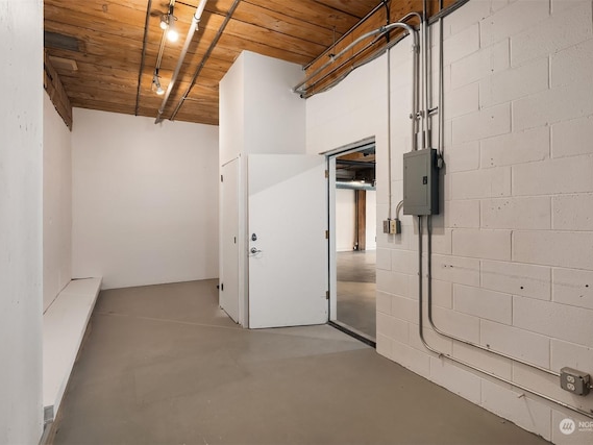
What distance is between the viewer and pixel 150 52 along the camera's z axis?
3.73 meters

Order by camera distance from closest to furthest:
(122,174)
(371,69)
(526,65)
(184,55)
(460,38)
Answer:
(526,65), (460,38), (371,69), (184,55), (122,174)

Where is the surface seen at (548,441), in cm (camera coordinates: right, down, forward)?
(136, 118, 177)

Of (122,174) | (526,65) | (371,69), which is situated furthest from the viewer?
(122,174)

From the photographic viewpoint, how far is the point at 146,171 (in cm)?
591

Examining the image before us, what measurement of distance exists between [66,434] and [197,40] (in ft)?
11.2

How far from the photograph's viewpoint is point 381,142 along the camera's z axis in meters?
2.84

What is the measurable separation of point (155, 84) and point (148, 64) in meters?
0.33

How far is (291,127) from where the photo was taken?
3.89 metres

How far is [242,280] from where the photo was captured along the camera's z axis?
374cm

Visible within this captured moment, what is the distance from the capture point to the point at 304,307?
3.69m

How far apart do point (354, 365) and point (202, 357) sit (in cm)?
129

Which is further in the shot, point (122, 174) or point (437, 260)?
point (122, 174)

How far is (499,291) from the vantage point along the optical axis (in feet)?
6.54

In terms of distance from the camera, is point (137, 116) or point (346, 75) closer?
point (346, 75)

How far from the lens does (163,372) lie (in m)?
2.62

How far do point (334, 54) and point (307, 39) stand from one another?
1.02 ft

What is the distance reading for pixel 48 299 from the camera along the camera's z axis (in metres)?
3.85

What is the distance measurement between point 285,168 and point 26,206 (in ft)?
8.07

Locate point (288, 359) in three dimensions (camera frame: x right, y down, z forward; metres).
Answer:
(-0.07, 1.16, 2.84)

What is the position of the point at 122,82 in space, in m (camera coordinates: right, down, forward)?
(-2.34, -1.88, 4.52)

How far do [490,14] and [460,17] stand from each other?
215mm

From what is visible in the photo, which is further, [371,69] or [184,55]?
[184,55]
